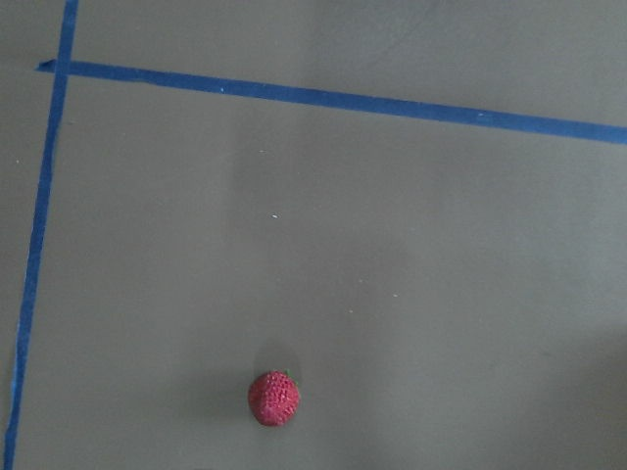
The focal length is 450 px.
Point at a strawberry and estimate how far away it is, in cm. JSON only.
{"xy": [274, 398], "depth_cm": 26.8}
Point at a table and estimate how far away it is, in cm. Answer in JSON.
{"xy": [392, 245], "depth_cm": 28.6}
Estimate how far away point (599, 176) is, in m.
0.274
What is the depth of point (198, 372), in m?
0.298
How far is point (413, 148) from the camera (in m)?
0.284
